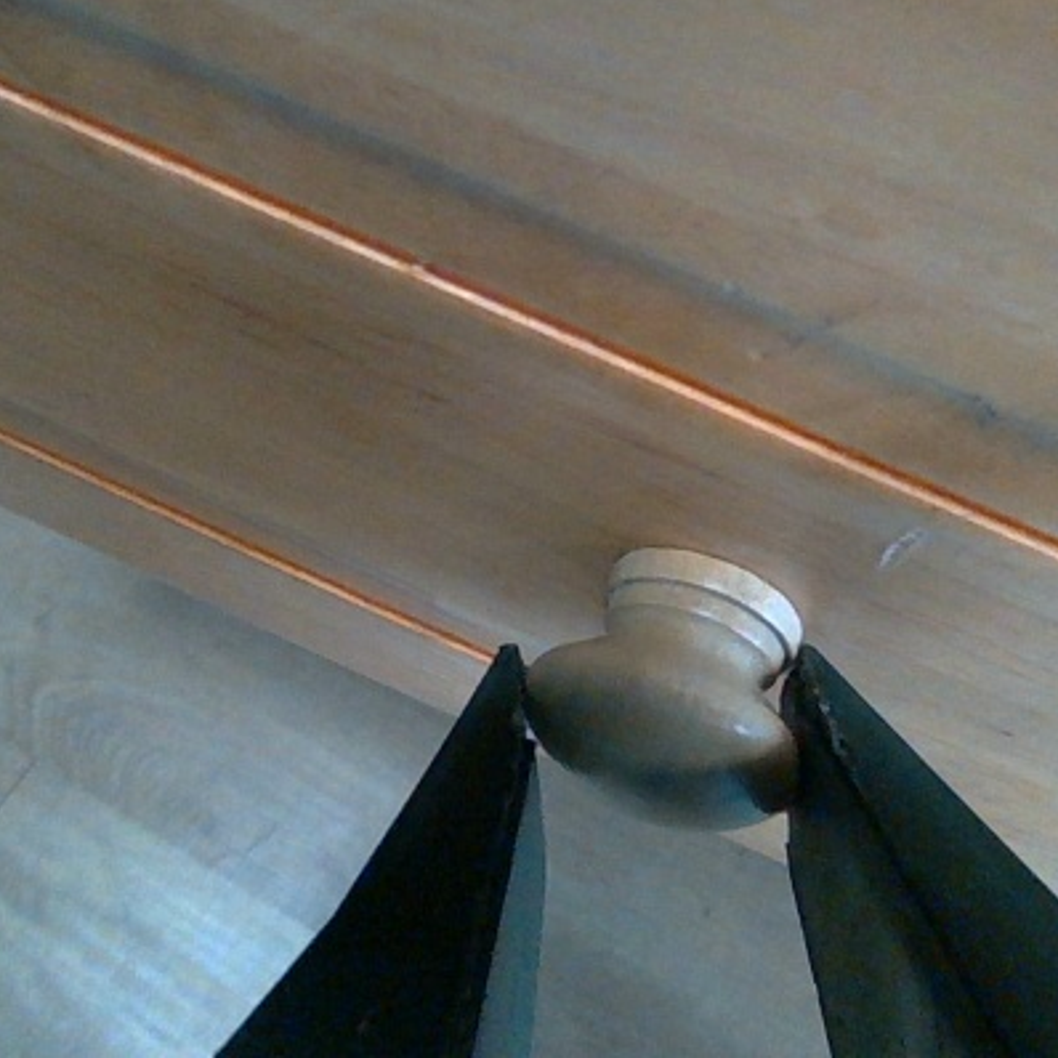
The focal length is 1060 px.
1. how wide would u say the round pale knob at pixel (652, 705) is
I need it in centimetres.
Roughly 1.9 centimetres.
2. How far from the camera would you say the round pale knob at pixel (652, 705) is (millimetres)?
Roughly 82 millimetres.
